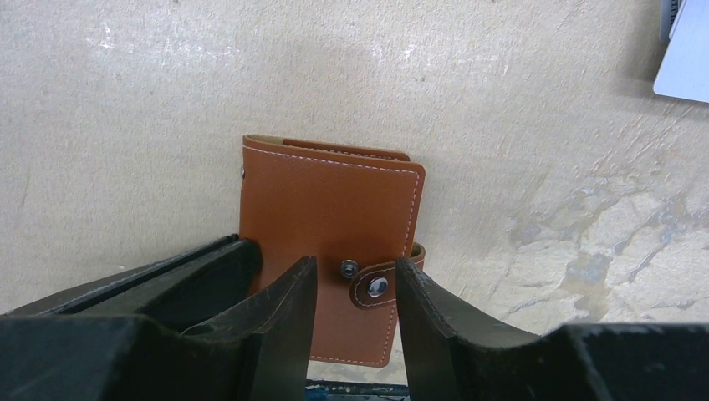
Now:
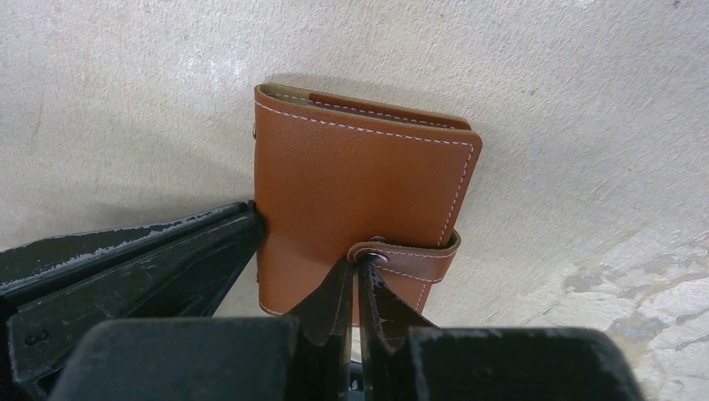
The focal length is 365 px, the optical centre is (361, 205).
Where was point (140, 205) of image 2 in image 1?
[121, 255]
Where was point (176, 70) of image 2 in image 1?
[146, 121]
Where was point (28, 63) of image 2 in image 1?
[19, 141]
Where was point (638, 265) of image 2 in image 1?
[561, 205]
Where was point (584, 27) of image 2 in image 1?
[441, 26]
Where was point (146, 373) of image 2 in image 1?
on the gripper
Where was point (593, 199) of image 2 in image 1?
[501, 154]
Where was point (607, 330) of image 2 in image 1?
[565, 278]
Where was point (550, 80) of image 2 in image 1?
[432, 67]
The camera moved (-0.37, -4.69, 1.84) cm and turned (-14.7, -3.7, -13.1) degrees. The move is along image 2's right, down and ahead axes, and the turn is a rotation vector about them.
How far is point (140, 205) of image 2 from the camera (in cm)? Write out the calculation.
Same point in image 1: (121, 255)
Lens distortion: small
Corrected for the turn = (121, 255) rotated by (14.7, 3.7, 13.1) degrees = (155, 109)
Disparity in y = 109 - 205 = -96 px
Pixels from centre = 109 - 205 = -96 px
Depth = (focal length * move down - pixels from centre * move ahead) / disparity = (365 * (-4.69) - (-96) * 1.84) / (-96) = (-1711.85 - (-176.64)) / (-96) = -1535.21 / (-96) = 16.0 cm
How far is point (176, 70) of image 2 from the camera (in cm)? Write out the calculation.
Same point in image 1: (146, 121)
Lens distortion: small
Corrected for the turn = (146, 121) rotated by (14.7, 3.7, 13.1) degrees = (191, -31)
Disparity in y = -31 - 70 = -101 px
Pixels from centre = -31 - 205 = -236 px
Depth = (focal length * move down - pixels from centre * move ahead) / disparity = (365 * (-4.69) - (-236) * 1.84) / (-101) = (-1711.85 - (-434.24)) / (-101) = -1277.61 / (-101) = 12.6 cm
